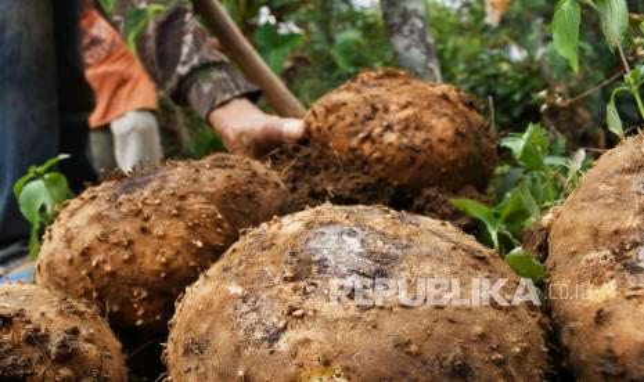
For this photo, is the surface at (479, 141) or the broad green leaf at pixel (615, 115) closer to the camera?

Between the surface at (479, 141) and the broad green leaf at pixel (615, 115), the one that comes first in depth is the broad green leaf at pixel (615, 115).

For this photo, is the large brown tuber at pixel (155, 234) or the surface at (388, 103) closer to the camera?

Between the large brown tuber at pixel (155, 234) and the surface at (388, 103), the one that comes first in depth is the large brown tuber at pixel (155, 234).

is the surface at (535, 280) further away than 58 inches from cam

No.

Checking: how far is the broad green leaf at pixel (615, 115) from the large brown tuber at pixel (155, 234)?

A straight line from the broad green leaf at pixel (615, 115) to the large brown tuber at pixel (155, 234) would be 43.7 centimeters long.

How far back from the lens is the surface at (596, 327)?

The estimated depth of the surface at (596, 327) from the camera is 94.6 centimeters.

